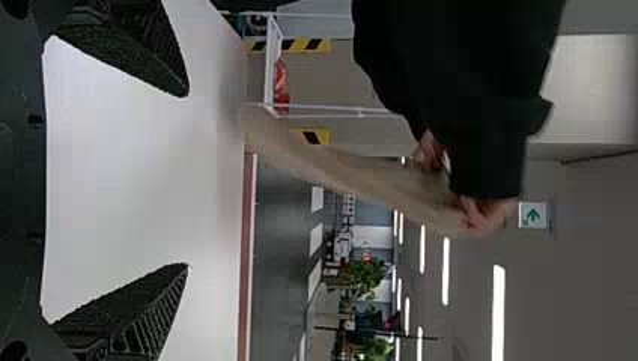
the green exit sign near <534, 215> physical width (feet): 0.8
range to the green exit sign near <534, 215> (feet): 9.2
